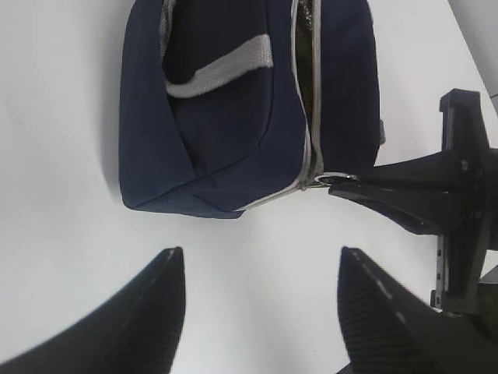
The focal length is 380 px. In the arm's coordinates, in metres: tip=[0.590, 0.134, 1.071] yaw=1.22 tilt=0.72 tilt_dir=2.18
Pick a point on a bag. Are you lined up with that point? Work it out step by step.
Bag: at (265, 105)
Spot straight below the gripper: (115, 263)
Error right in the picture ~ 0.042 m
Error up in the picture ~ 0.093 m
Picture right, in the arm's axes = (cos(yaw), sin(yaw)) = (cos(1.22), sin(1.22)) = (0.344, 0.939)
Picture up, in the arm's axes = (-sin(yaw), cos(yaw)) = (-0.939, 0.344)
Move = error right * picture right + error up * picture up = 0.042 * (0.344, 0.939) + 0.093 * (-0.939, 0.344) = (-0.073, 0.071) m
New position = tip + move = (0.590, 0.134) + (-0.073, 0.071) = (0.517, 0.205) m
Distance to move = sqrt((-0.073)**2 + 0.071**2) = 0.102 m
Lined up (within 0.02 m)? 0.102 >= 0.02, so no
